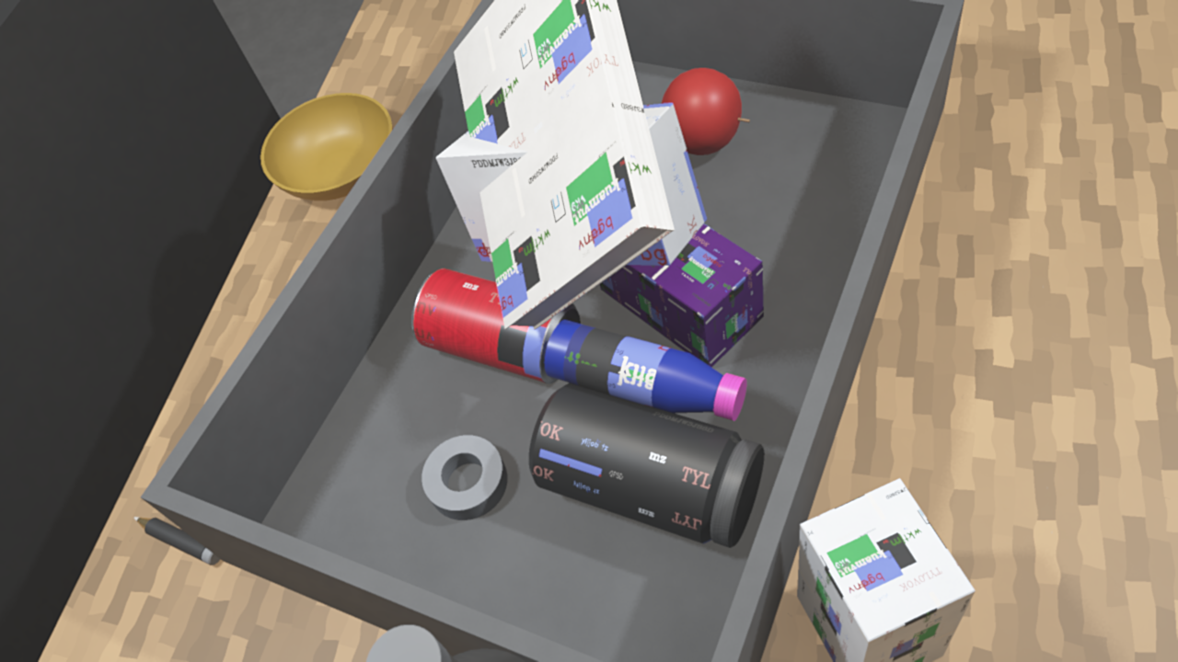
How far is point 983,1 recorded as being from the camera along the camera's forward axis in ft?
3.139

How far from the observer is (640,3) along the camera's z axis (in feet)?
3.012

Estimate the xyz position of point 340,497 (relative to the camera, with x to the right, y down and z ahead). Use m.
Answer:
(-0.192, 0.129, 0.765)

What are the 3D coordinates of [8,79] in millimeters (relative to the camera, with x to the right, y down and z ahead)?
(-544, -236, 928)

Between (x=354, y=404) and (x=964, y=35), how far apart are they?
2.153 ft

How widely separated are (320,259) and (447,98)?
198 mm

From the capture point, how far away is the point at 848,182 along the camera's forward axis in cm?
85.6

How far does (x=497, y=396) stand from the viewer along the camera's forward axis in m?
0.793

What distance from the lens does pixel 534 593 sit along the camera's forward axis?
0.698 meters

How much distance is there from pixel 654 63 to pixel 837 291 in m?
0.322

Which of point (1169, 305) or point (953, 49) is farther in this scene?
point (953, 49)

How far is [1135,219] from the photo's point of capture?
793 millimetres

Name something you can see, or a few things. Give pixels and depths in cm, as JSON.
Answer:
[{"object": "bowl", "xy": [325, 145], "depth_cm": 98.4}, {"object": "jar", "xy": [646, 464], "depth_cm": 65.5}]

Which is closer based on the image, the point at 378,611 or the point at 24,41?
the point at 378,611

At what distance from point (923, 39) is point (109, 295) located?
2.845 feet

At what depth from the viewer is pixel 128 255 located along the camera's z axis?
110.4cm

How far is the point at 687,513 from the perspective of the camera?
64.7 cm

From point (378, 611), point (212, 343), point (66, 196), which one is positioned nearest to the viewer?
point (378, 611)
